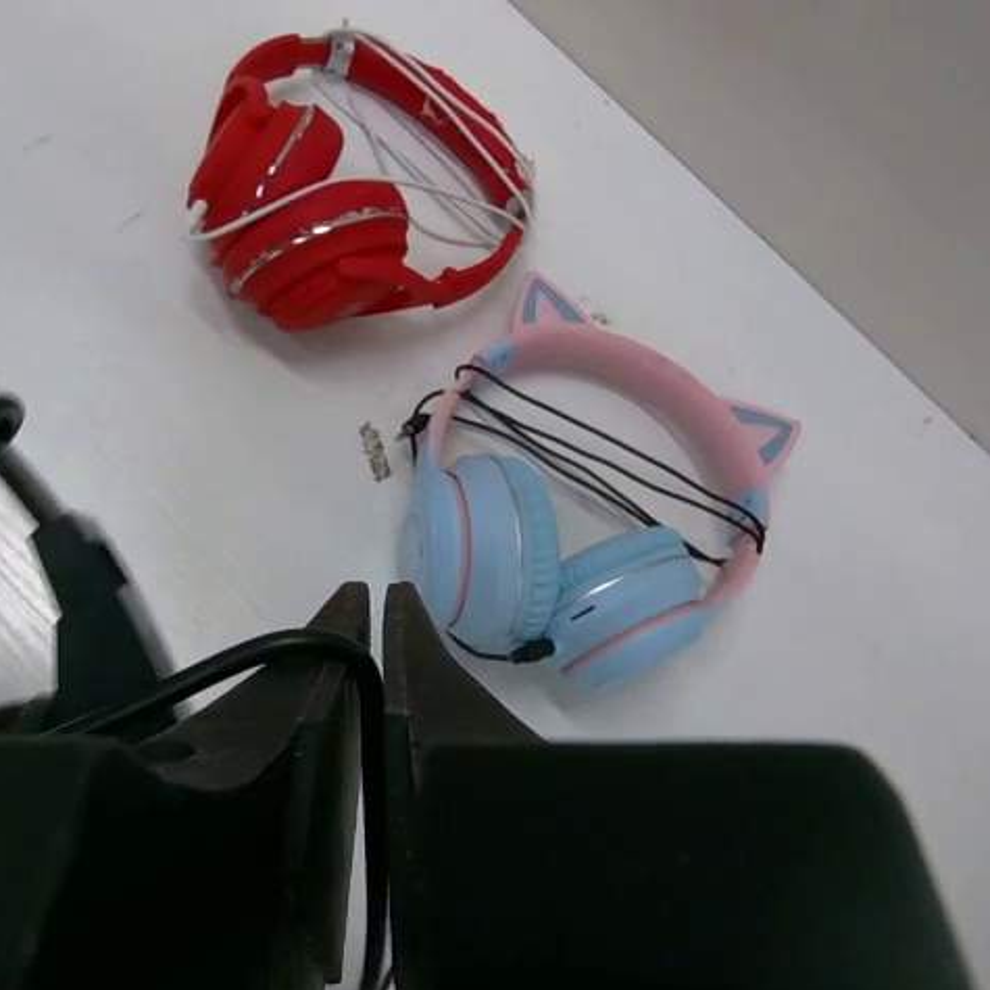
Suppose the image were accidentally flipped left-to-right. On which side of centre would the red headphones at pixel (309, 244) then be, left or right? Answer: right
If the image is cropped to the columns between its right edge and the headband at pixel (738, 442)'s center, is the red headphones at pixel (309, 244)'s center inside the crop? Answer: no
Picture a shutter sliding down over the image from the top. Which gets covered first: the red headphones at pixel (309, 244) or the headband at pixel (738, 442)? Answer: the red headphones
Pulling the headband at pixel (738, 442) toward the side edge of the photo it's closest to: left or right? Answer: right
